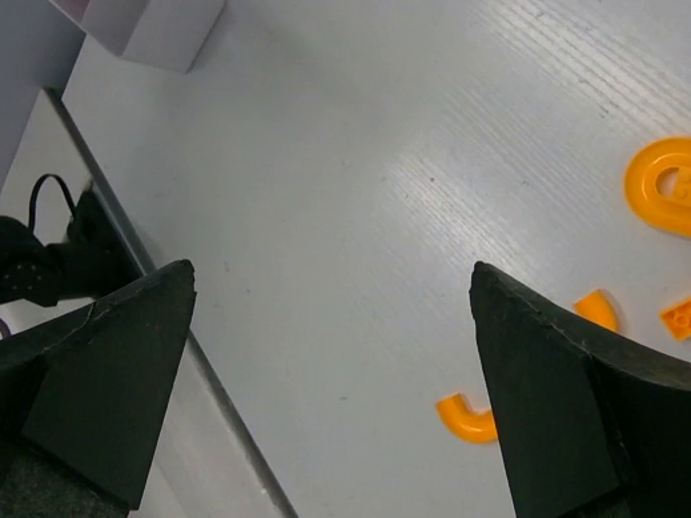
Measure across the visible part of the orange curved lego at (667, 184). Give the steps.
Actual size ~ 4.6 cm
Edges: (653, 225), (684, 139)
Size in pixels = sqrt((684 - 653)**2 + (225 - 139)**2) = 91 px
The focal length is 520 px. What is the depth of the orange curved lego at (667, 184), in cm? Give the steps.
Distance from the camera = focal length * actual size / size in pixels = 520 * 4.6 / 91 = 26.3 cm
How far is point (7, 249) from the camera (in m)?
0.477
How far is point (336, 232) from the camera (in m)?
0.403
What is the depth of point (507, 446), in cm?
11.3
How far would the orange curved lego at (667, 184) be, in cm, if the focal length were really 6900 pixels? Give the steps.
Distance from the camera = focal length * actual size / size in pixels = 6900 * 4.6 / 91 = 348.8 cm
